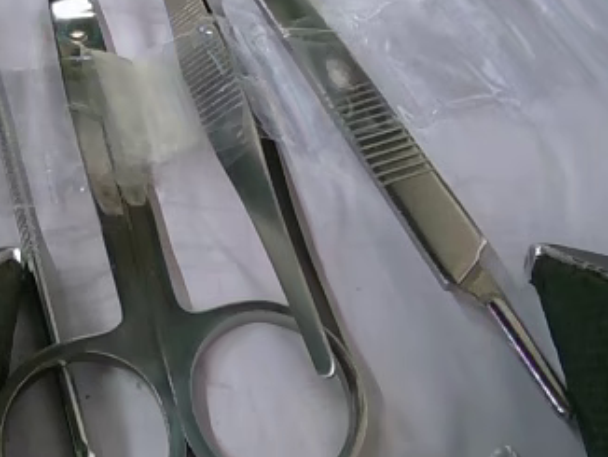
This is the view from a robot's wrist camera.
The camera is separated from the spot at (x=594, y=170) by 119 mm.
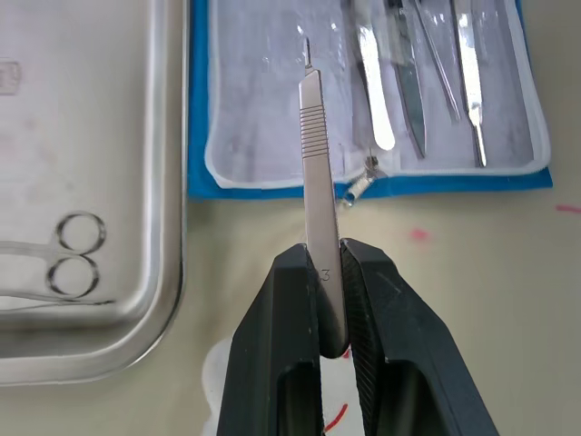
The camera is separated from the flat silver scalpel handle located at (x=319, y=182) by 102 mm.
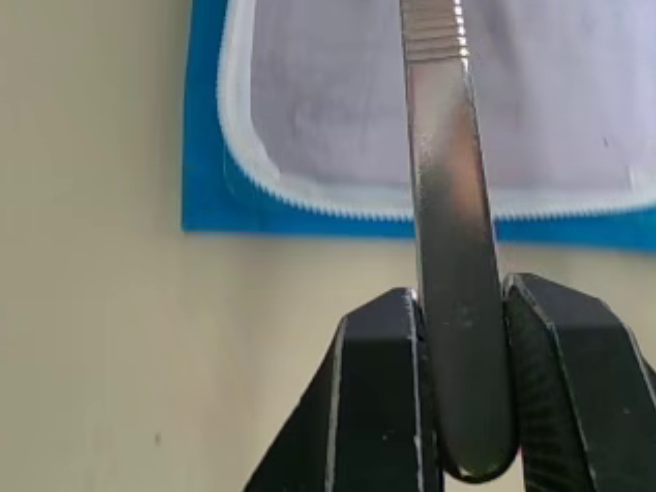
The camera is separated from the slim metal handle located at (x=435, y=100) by 122 mm.
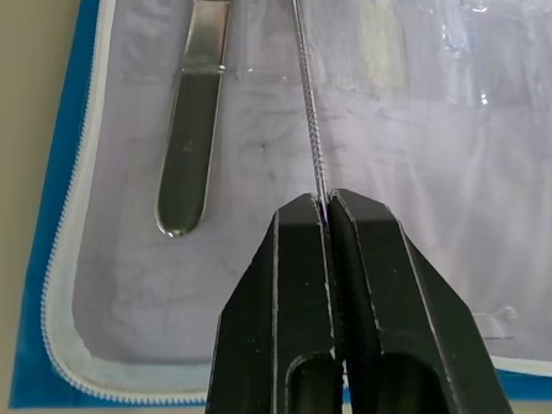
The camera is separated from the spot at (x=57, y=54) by 122 mm.
